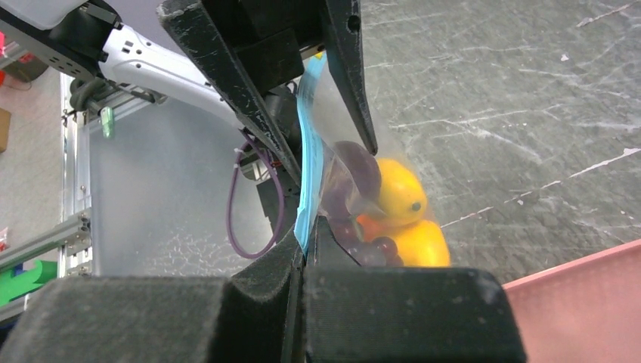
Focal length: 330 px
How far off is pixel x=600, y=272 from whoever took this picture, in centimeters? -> 41.8 cm, roughly.
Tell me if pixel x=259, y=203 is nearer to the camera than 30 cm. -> no
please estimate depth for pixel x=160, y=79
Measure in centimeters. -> About 42.9 cm.
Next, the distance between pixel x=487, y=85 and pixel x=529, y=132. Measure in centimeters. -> It comes to 10.6 cm.
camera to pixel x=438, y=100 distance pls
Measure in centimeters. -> It's 56.4 cm away.
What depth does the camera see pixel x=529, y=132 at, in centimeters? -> 50.4 cm, roughly.
